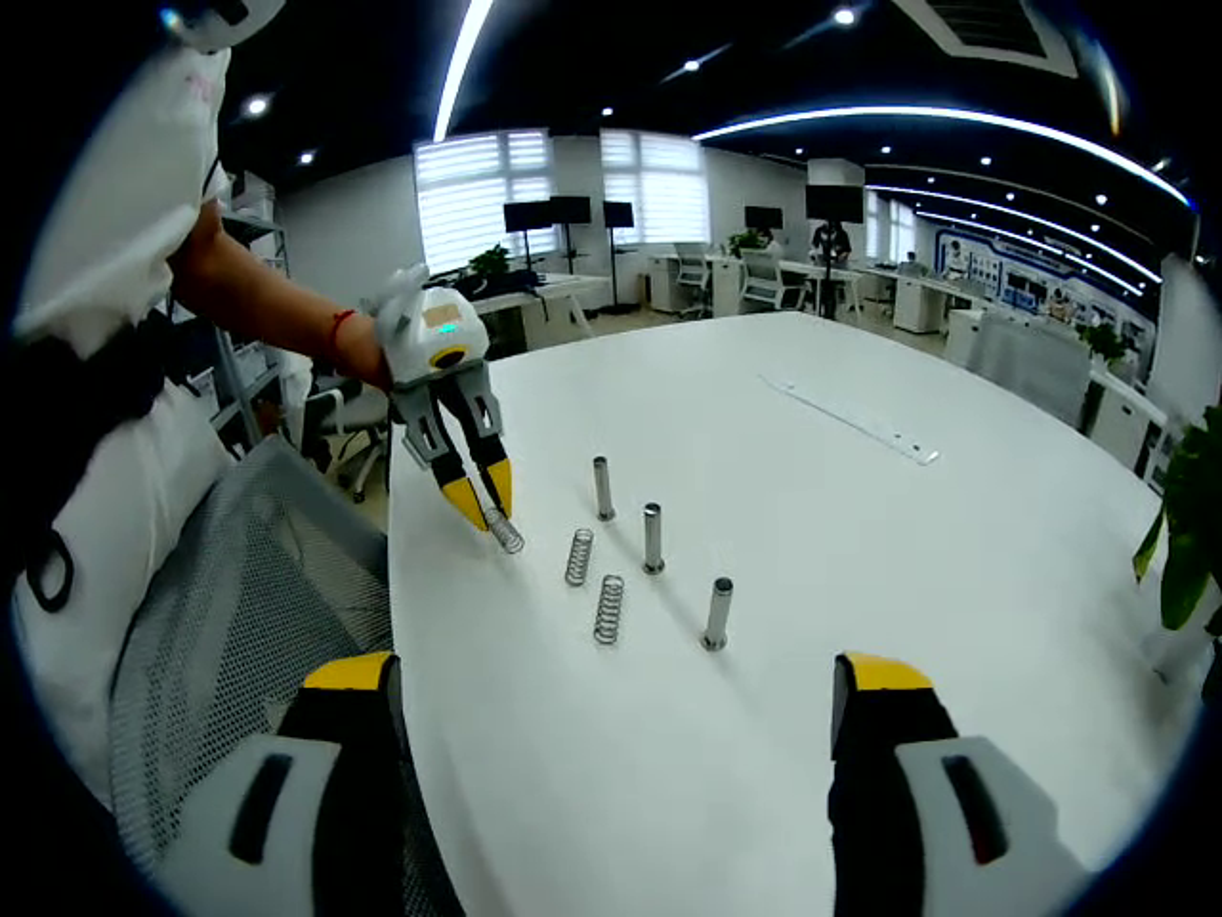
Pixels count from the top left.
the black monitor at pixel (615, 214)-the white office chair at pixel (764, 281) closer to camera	white office chair
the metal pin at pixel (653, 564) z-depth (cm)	31
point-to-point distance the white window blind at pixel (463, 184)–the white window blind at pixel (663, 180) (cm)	262
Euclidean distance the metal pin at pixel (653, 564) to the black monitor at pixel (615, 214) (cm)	511
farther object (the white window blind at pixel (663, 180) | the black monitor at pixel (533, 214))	white window blind
